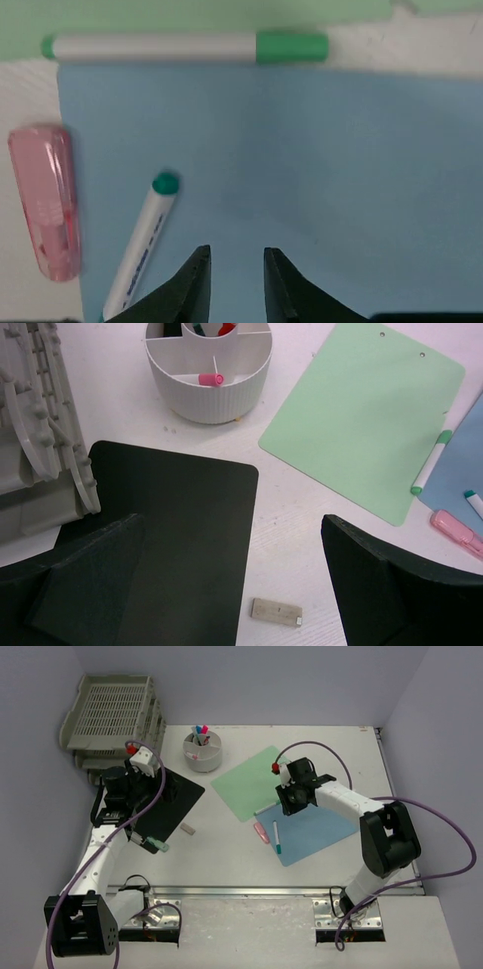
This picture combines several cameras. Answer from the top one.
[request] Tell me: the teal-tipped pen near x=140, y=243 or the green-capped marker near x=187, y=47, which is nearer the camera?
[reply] The green-capped marker
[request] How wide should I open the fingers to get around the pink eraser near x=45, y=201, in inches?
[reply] 1.0 in
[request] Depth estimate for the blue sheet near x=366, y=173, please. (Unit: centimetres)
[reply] 18.8 cm
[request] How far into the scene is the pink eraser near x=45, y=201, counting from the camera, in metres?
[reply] 0.191 m
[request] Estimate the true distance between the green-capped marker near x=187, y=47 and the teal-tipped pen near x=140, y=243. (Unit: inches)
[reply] 4.0 in
